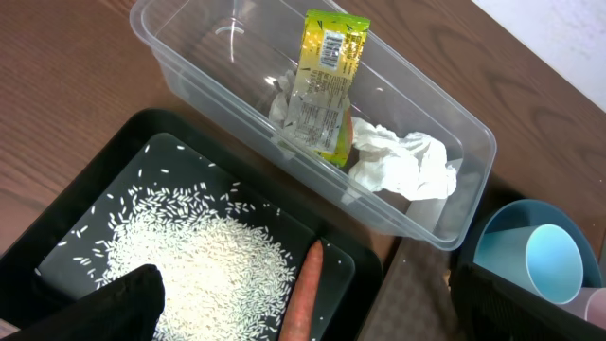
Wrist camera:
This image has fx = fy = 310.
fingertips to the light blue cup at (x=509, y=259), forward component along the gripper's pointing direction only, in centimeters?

About 17.0 cm along the axis.

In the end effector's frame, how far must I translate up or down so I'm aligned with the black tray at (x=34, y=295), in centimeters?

In the gripper's own frame, the vertical correction needed to align with the black tray at (x=34, y=295) is 12.3 cm down.

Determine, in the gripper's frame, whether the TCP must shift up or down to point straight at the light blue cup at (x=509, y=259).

In the gripper's own frame, pointing straight at the light blue cup at (x=509, y=259) requires the gripper to move down.

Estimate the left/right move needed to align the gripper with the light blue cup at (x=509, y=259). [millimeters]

Roughly 210 mm right for the light blue cup at (x=509, y=259).

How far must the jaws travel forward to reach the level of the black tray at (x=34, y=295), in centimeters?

The black tray at (x=34, y=295) is 10.3 cm ahead.

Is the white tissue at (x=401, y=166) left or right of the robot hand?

Easy: right.

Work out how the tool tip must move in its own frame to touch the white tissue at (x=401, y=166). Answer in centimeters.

In the end effector's own frame, reaching the white tissue at (x=401, y=166) takes a move of 9.5 cm right, 5.8 cm down and 20.7 cm forward.

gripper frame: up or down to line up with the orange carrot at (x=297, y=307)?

In the gripper frame, the vertical direction toward the orange carrot at (x=297, y=307) is down.

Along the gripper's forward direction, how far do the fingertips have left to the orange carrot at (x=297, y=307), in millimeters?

Roughly 129 mm.

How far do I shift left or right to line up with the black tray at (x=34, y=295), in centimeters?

21.5 cm left.

